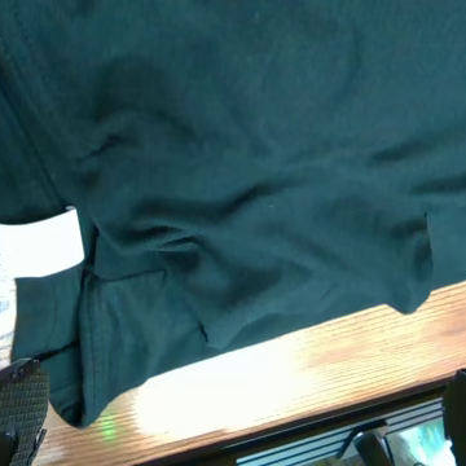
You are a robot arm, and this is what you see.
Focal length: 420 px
object width the small white printed tag = 3 centimeters
viewer distance to the black fabric near [291, 148] = 20 centimeters
